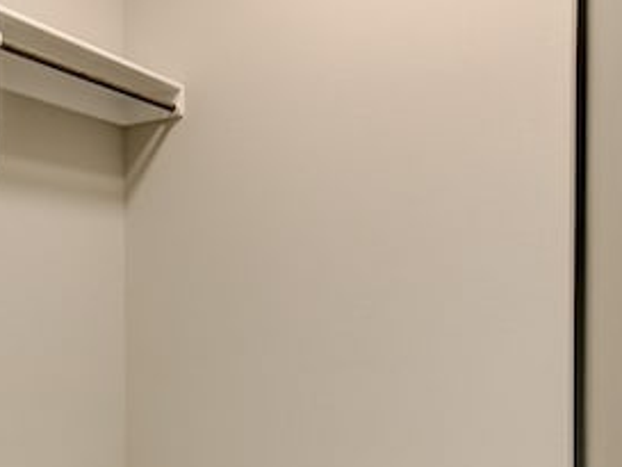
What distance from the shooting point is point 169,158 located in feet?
7.48

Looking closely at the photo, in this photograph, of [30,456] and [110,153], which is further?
[110,153]

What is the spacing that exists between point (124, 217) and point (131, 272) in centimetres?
22

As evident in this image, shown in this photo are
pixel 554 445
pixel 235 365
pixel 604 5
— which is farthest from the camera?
pixel 235 365

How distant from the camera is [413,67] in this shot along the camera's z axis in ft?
6.52

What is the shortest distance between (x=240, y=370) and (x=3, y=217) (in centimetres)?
95

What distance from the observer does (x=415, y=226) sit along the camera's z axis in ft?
6.39

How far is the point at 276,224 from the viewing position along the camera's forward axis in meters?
2.10

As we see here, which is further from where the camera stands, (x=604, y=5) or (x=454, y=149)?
(x=454, y=149)

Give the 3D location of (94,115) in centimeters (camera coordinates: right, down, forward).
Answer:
(-80, -44, 220)

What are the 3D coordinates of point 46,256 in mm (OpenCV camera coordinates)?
(-909, 73, 1986)

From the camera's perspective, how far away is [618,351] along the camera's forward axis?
671 millimetres

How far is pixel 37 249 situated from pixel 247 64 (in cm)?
95

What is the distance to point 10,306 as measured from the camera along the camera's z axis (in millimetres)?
1834

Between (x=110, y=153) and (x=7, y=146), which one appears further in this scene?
(x=110, y=153)

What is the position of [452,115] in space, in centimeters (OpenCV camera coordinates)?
(37, -33, 193)

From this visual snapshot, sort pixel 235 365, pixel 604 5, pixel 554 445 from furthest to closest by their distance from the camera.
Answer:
1. pixel 235 365
2. pixel 554 445
3. pixel 604 5

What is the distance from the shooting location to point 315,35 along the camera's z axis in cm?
210

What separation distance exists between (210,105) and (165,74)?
26 centimetres

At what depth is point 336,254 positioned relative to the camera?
2025mm

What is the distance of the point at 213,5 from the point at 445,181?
1029 millimetres

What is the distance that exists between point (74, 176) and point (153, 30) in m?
0.65

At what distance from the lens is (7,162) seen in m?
1.87
